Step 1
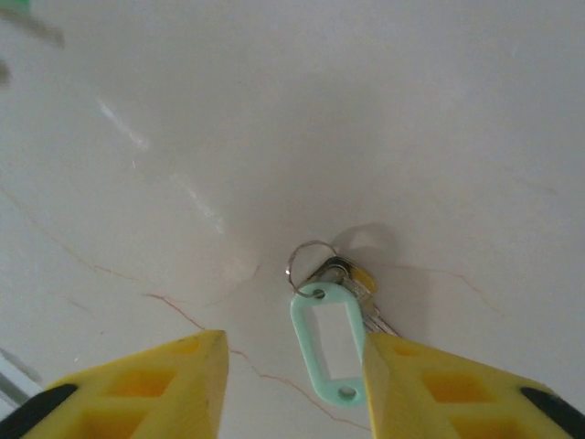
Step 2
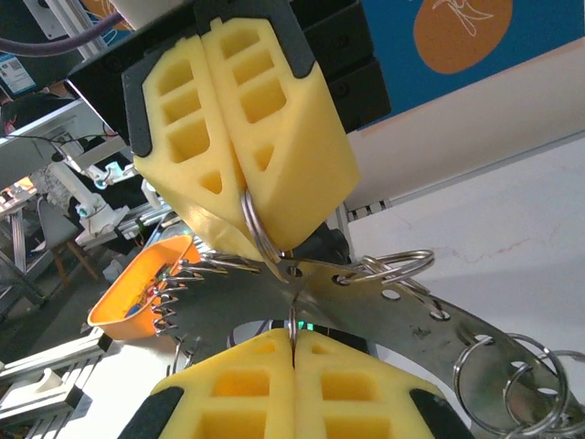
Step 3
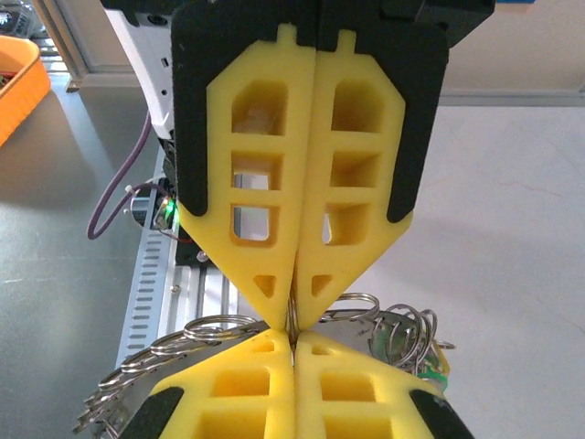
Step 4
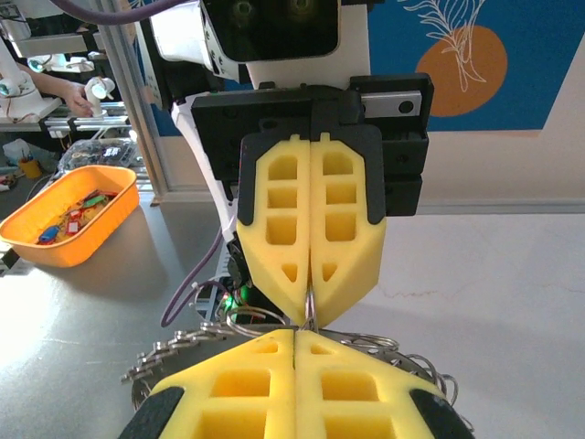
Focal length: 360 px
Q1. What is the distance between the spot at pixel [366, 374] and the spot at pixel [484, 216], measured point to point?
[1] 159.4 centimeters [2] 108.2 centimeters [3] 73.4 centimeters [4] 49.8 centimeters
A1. 3

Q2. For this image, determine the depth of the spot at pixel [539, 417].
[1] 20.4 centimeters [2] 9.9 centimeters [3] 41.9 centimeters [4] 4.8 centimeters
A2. 3

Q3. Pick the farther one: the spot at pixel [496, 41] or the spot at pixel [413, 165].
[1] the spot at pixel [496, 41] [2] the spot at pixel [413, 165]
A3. 1

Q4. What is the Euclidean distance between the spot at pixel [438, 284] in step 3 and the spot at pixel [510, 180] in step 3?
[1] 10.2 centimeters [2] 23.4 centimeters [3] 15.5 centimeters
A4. 2

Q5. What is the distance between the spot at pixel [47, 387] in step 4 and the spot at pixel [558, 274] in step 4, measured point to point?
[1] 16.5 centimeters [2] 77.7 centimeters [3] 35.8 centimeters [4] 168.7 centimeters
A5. 2

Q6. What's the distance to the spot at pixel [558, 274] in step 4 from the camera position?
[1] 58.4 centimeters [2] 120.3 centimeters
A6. 1

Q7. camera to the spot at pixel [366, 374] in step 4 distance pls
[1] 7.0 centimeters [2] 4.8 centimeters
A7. 1

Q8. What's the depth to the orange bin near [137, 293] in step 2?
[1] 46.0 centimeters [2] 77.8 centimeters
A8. 2

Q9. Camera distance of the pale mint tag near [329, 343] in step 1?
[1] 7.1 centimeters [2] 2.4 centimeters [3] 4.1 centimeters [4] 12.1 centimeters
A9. 4

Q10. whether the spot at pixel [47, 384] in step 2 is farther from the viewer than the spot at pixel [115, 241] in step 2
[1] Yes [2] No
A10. 2

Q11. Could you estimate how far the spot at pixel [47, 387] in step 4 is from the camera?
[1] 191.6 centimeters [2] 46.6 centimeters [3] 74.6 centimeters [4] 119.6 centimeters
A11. 2

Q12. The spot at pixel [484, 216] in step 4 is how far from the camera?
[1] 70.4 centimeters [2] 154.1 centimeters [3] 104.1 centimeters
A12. 1

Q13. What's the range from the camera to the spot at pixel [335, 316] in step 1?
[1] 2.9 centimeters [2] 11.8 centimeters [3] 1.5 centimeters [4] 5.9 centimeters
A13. 2

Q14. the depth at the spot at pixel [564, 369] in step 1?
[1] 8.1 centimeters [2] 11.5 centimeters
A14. 2

